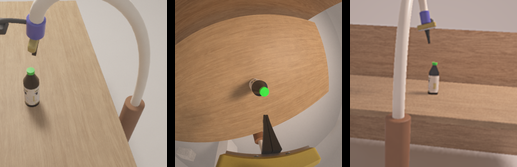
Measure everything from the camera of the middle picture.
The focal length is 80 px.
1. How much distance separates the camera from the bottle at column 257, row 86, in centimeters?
That's 26.8 cm.
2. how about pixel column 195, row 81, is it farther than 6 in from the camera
Yes.
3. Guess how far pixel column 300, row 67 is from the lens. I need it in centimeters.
It's about 48.7 cm away.
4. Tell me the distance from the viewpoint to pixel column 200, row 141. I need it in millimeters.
Roughly 386 mm.
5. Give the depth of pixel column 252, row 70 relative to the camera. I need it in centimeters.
Roughly 41.4 cm from the viewpoint.
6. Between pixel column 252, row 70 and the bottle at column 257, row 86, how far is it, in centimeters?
Roughly 17.1 cm.
